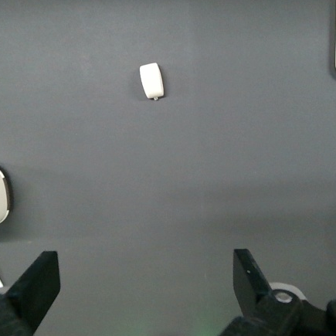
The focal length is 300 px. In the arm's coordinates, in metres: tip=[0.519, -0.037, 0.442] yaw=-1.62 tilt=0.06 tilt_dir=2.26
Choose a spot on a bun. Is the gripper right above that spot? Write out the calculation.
Bun: at (152, 81)
Spot straight below the gripper: (171, 157)
Offset right in the image: about -0.031 m
Offset up in the image: about 0.149 m
Image right, in the arm's axes = (cos(yaw), sin(yaw)) = (cos(-1.62), sin(-1.62)) = (-0.049, -0.999)
Image up, in the arm's axes = (-sin(yaw), cos(yaw)) = (0.999, -0.049)
Move = offset right * image right + offset up * image up = -0.031 * (-0.049, -0.999) + 0.149 * (0.999, -0.049) = (0.150, 0.024) m
New position = tip + move = (0.519, -0.037) + (0.150, 0.024) = (0.669, -0.013) m
Distance to move = sqrt(0.150^2 + 0.024^2) = 0.152 m
Lined up (within 0.02 m)? 0.152 >= 0.02, so no
